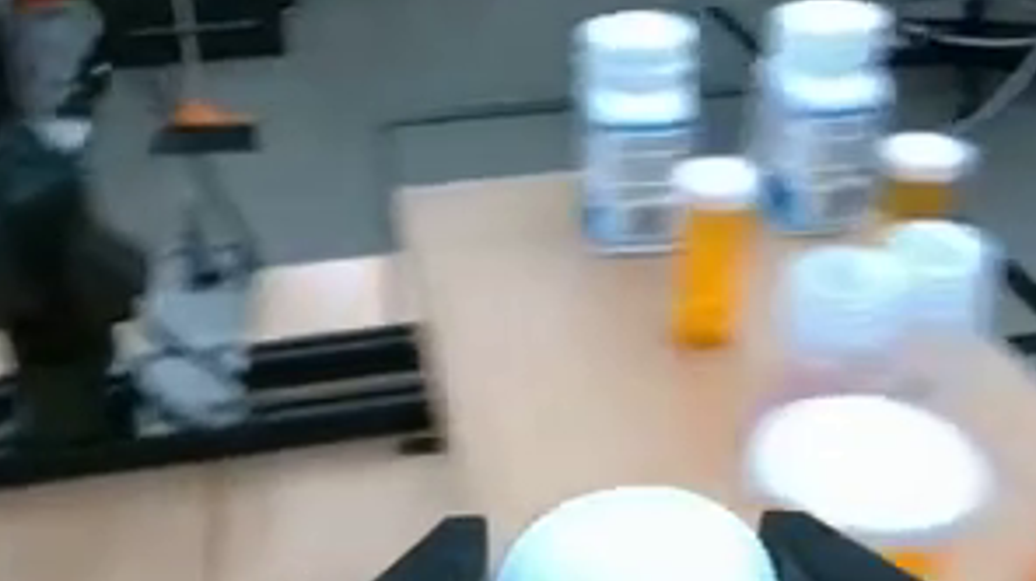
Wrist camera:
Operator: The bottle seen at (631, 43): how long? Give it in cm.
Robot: 8.8
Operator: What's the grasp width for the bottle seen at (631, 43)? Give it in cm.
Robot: 4.1
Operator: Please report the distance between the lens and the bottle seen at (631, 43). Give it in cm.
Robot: 40.9
